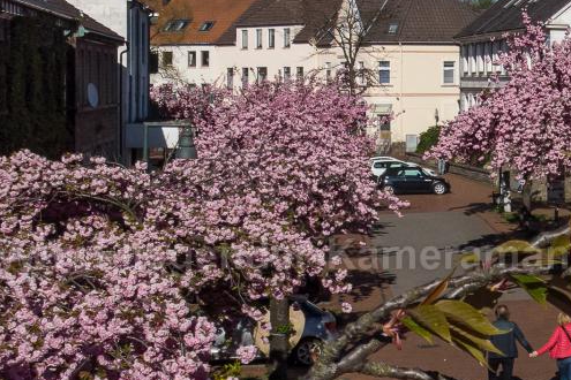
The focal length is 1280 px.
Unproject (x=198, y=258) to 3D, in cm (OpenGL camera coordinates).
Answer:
(-99, -79, -1468)

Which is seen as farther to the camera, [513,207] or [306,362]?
[513,207]

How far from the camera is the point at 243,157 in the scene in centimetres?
2220

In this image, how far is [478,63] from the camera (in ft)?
242

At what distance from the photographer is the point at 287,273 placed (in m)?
15.4

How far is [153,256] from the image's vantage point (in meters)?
12.8

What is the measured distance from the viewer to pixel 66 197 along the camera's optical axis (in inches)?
626

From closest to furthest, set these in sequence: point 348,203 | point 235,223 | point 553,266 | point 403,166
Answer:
point 553,266 < point 235,223 < point 348,203 < point 403,166

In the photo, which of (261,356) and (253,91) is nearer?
(261,356)

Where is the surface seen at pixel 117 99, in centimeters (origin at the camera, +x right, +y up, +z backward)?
(-613, 329, -4666)

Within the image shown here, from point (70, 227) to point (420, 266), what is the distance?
24.2m

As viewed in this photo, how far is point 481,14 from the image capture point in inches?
3043

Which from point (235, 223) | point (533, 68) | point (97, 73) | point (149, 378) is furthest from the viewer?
point (97, 73)

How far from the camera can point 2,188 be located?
15.0 meters

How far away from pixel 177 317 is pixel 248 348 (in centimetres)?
99

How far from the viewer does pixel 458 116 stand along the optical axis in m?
38.8

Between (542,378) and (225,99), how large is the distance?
27973 millimetres

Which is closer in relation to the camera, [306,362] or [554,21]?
[306,362]

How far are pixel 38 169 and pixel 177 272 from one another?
96.0 inches

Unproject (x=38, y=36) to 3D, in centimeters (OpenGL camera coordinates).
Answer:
(-601, 375, -3126)

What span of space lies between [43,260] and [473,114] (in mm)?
25762

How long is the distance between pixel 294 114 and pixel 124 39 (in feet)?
35.0

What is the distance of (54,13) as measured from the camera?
3351cm
